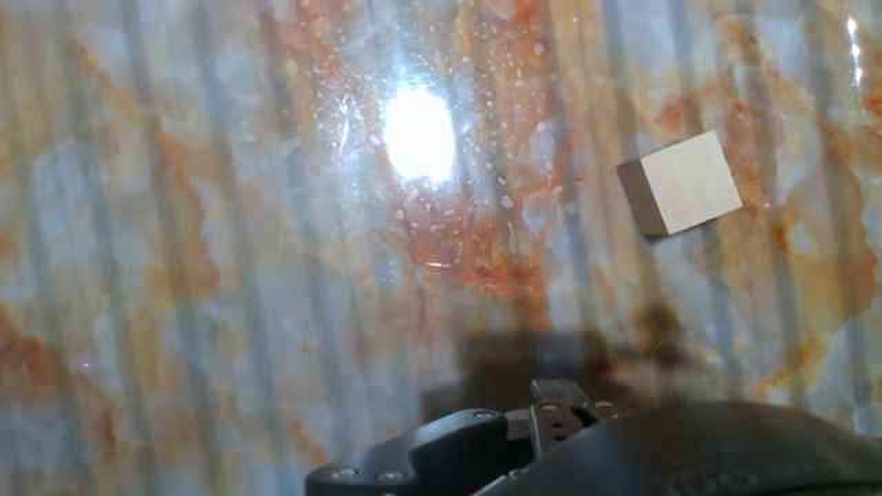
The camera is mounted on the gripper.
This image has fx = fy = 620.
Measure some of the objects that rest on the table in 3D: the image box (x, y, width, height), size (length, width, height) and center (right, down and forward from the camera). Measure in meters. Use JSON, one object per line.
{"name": "beige wooden cube", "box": [617, 131, 126, 105], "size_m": [0.054, 0.050, 0.048], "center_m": [0.149, -0.039, 0.401]}

